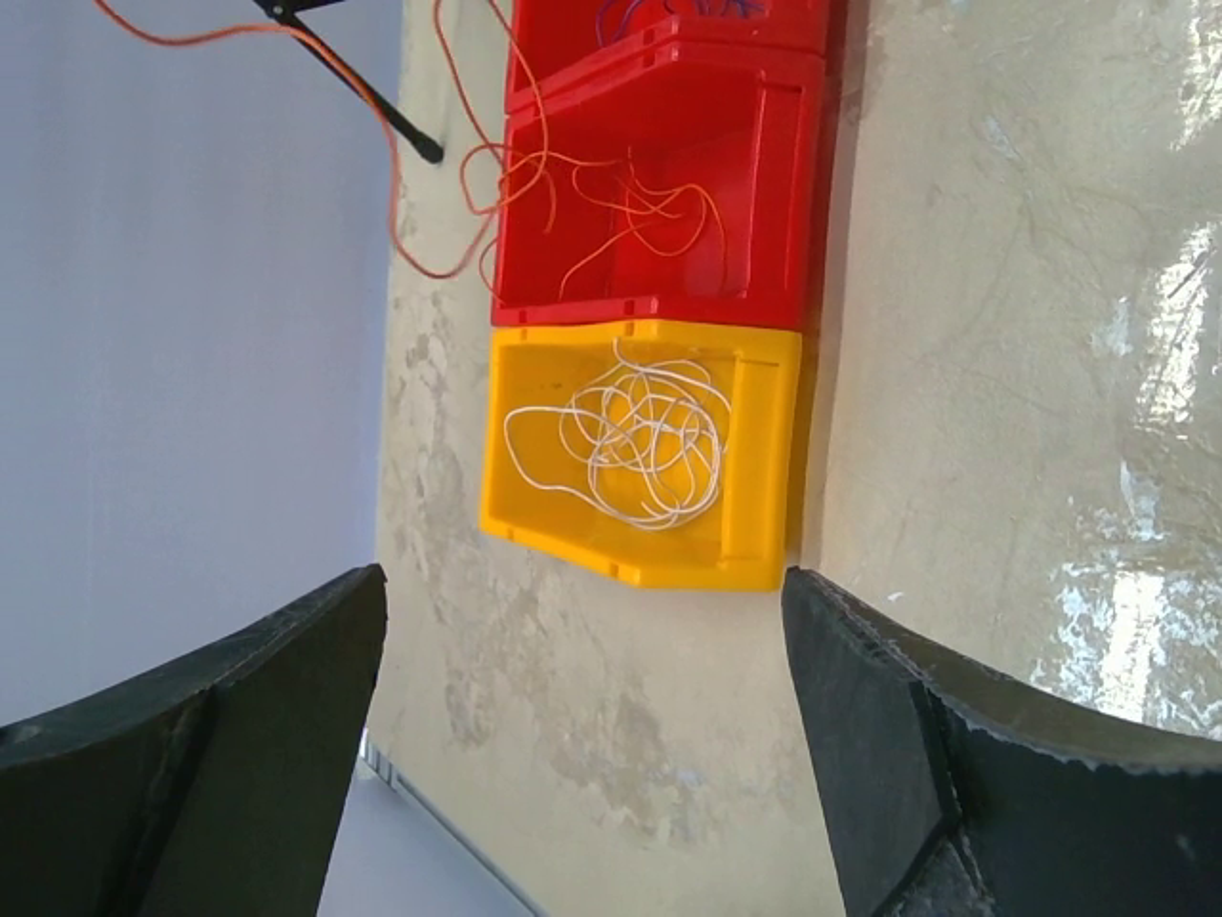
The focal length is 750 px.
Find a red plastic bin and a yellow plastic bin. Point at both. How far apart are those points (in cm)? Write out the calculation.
Red plastic bin: at (718, 119), depth ≈ 37.5 cm
Yellow plastic bin: at (732, 549), depth ≈ 34.1 cm
Offset in the image plane ≈ 21.3 cm
Depth offset = 37.5 - 34.1 = 3.4 cm
Distance = √(offset in the image plane² + depth offset²) = √(21.3² + 3.4²) = 21.6 cm
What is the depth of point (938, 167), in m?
0.313
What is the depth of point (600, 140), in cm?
41.4
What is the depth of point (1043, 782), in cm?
6.1
